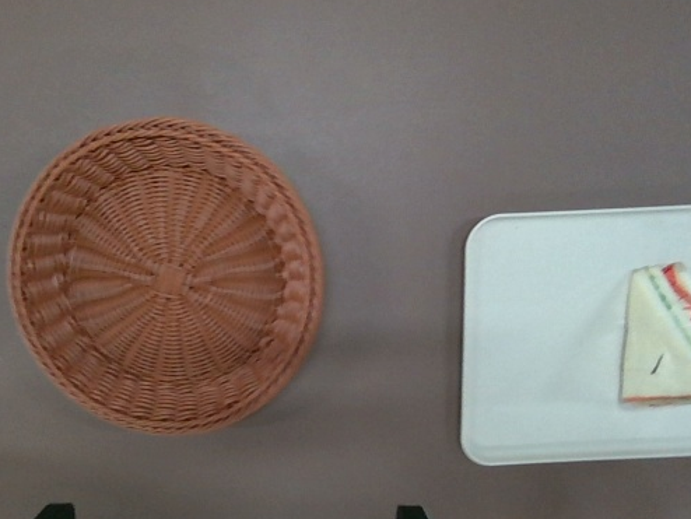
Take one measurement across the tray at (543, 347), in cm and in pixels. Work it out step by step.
Real size ≈ 26.7 cm
Edges: (592, 210), (592, 459)
Size in the image = 459 - 210 = 249 px
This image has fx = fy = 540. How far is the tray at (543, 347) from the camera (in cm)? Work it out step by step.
Depth = focal length × real size / size in the image = 540 × 26.7 / 249 = 57.9 cm
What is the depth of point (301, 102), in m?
0.519
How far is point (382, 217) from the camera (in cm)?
54.1
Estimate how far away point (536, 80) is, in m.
0.514
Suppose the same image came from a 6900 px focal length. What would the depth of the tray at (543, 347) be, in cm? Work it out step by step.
Depth = focal length × real size / size in the image = 6900 × 26.7 / 249 = 739.9 cm
